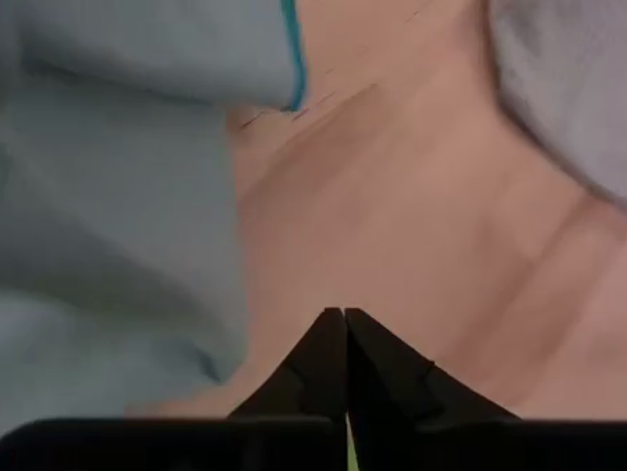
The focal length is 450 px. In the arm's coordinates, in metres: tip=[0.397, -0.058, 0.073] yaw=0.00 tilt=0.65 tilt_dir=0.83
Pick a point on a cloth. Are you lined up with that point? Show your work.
Cloth: pixel (623, 71)
Spot straight below the gripper: (238, 323)
Gap right in the picture: about 0.245 m
Gap up in the picture: about 0.155 m
Picture right, in the arm's axes = (cos(yaw), sin(yaw)) = (cos(0.00), sin(0.00)) = (1.000, 0.000)
Picture up, in the arm's axes = (-sin(yaw), cos(yaw)) = (0.000, 1.000)
Move = gap right * picture right + gap up * picture up = 0.245 * (1.000, 0.000) + 0.155 * (0.000, 1.000) = (0.245, 0.155) m
New position = tip + move = (0.397, -0.058) + (0.245, 0.155) = (0.642, 0.097) m
Length of the move = sqrt(0.245^2 + 0.155^2) = 0.290 m
Lined up (within 0.02 m)? 0.290 >= 0.02, so no
